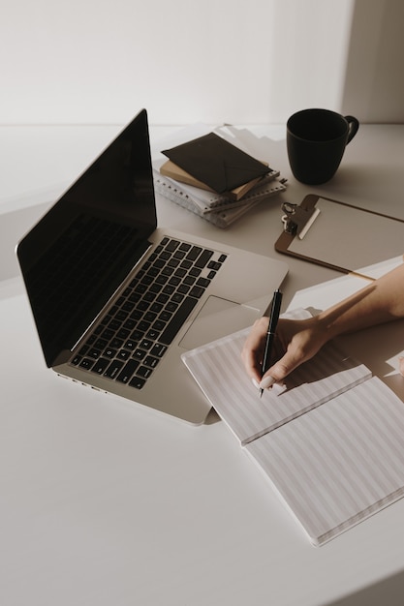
How long is the black pen in reality (cm)? Digits only.
13
How long is the notepad page @ (273,403) in reality (cm)? Digits only.
20
Depth reading at the notepad page @ (273,403) (cm)? Digits only.
117
